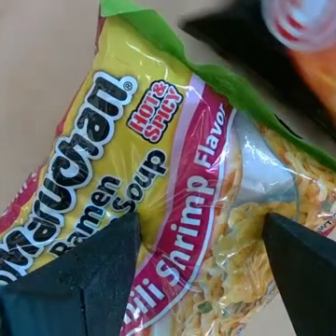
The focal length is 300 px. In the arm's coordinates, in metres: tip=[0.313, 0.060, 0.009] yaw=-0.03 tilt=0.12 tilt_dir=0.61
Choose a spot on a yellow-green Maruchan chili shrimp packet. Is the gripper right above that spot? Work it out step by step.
Yellow-green Maruchan chili shrimp packet: pixel (151, 159)
Spot straight below the gripper: (200, 223)
Offset right in the picture ~ -0.018 m
Offset up in the picture ~ 0.026 m
Picture right, in the arm's axes = (cos(yaw), sin(yaw)) = (cos(-0.03), sin(-0.03)) = (1.000, -0.030)
Picture up, in the arm's axes = (-sin(yaw), cos(yaw)) = (0.030, 1.000)
Move = offset right * picture right + offset up * picture up = -0.018 * (1.000, -0.030) + 0.026 * (0.030, 1.000) = (-0.017, 0.027) m
Goal = tip + move = (0.313, 0.060) + (-0.017, 0.027) = (0.296, 0.087) m
Distance to move = sqrt((-0.017)**2 + 0.027**2) = 0.032 m
Lined up (within 0.02 m)? 0.032 >= 0.02, so no
